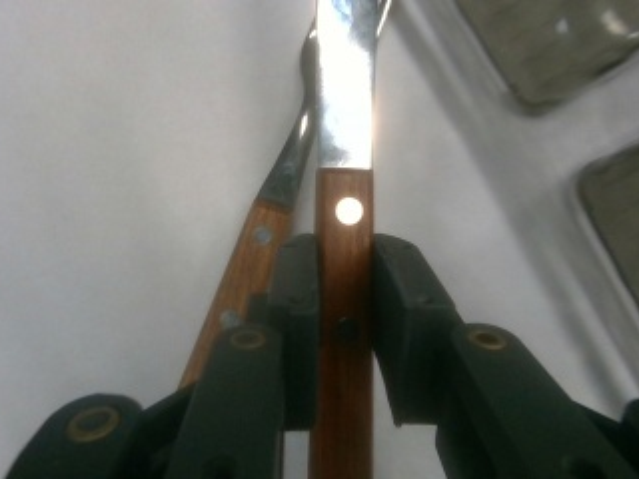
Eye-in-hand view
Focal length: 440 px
farther of the fork at (258, 248) and the knife at (342, 248): the fork
the spot at (598, 228) distance to camera: 15.0cm
more distant: the spot at (454, 68) or the spot at (318, 130): the spot at (454, 68)
Euclidean distance the fork at (258, 248) to the knife at (342, 248): 5.3cm
measured depth of the spot at (414, 204): 15.1cm
closer one (the spot at (346, 342), the spot at (532, 56)): the spot at (346, 342)
camera range to the spot at (92, 252): 14.0cm
range the spot at (454, 68) to the spot at (346, 342): 11.7cm
